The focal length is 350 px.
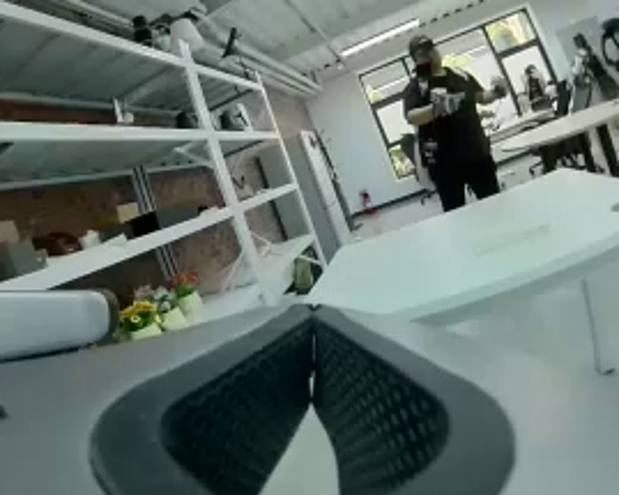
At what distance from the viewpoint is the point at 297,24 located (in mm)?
3680

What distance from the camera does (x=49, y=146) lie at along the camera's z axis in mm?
999

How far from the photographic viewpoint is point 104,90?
1.647m

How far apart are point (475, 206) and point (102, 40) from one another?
1549 millimetres

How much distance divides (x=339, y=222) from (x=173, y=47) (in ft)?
8.266

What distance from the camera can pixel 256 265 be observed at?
6.150ft

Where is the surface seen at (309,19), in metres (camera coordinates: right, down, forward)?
(-0.003, -2.641, 3.479)

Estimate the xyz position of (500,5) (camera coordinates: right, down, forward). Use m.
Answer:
(3.224, -3.757, 4.317)

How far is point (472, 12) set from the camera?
4.493 metres

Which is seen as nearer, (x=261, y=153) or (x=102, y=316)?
(x=102, y=316)

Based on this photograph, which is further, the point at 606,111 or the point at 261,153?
the point at 261,153

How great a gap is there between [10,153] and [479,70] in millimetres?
6036

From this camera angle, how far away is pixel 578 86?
2.808 meters

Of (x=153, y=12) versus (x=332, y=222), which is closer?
(x=153, y=12)

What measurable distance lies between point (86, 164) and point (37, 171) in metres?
0.235

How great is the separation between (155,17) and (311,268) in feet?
8.695

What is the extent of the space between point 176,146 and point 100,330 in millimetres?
1761

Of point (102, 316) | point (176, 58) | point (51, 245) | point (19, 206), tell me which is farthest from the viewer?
point (176, 58)

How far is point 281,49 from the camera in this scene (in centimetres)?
423.1

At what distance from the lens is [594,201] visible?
0.634 m

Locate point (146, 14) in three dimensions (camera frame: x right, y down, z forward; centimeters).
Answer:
(-123.9, -163.1, 202.0)

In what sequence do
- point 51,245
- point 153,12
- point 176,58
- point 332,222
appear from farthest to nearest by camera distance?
point 332,222 > point 153,12 > point 176,58 > point 51,245

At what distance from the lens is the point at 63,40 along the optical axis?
1025mm
